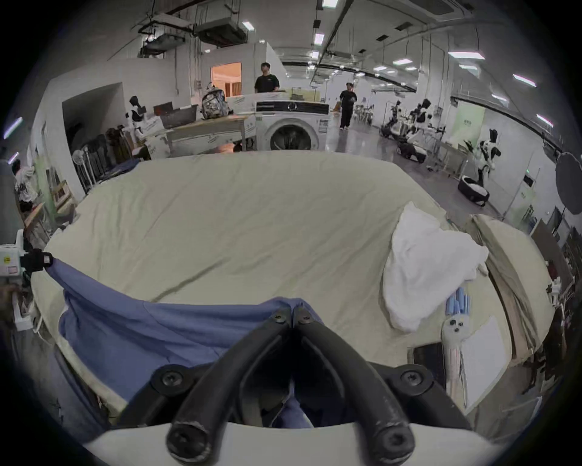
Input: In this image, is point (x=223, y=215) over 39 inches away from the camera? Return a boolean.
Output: False
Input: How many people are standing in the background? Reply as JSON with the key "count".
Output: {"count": 2}
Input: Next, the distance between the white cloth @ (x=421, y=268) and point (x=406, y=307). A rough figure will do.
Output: That's roughly 4 inches.
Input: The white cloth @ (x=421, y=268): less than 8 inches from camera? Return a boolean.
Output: False
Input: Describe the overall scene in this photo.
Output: A wide-angle view looks across a large table with a pale cover, where fabric items lie and black gripper fingers reach in from the bottom edge. Beyond the table is a bright, spacious indoor room with various machines and equipment. Ceiling lights and exposed fixtures run overhead.
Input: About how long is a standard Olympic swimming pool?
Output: 50 metres
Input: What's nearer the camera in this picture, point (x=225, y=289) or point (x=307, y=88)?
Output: Should be point (x=225, y=289).
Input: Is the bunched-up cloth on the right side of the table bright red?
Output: No, the bunched-up cloth on the right side of the table is white.
